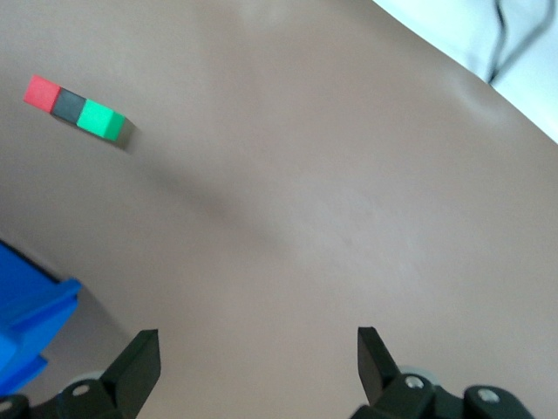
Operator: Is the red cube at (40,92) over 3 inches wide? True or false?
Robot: false
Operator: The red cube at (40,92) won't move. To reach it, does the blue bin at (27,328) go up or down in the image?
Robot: up
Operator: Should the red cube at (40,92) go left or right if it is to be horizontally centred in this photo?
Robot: right
